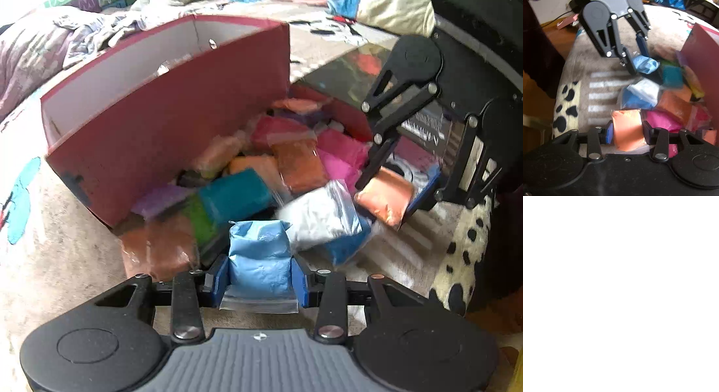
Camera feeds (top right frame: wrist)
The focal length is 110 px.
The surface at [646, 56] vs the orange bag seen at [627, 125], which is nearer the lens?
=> The orange bag seen at [627, 125]
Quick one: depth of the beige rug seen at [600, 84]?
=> Approximately 20.4 cm
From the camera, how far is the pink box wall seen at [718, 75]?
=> Approximately 14.6 cm
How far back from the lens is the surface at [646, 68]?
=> Approximately 18.6 cm
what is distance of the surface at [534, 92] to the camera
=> Approximately 80.6 cm
